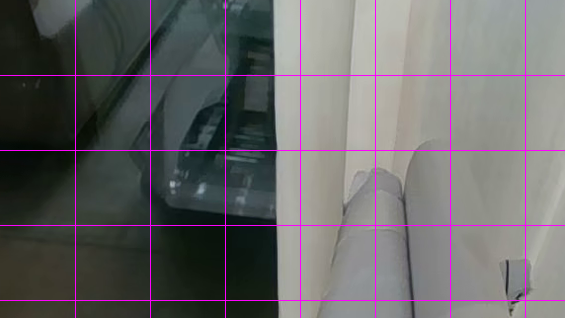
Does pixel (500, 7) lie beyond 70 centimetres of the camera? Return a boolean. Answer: false
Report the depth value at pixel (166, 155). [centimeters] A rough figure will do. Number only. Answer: 81
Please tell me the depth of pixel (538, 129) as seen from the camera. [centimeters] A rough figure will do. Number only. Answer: 56
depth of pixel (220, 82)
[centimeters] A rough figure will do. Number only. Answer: 73
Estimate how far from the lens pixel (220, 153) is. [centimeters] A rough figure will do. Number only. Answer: 79
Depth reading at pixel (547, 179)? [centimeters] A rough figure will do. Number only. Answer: 58
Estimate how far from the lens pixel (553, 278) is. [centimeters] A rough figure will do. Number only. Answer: 66
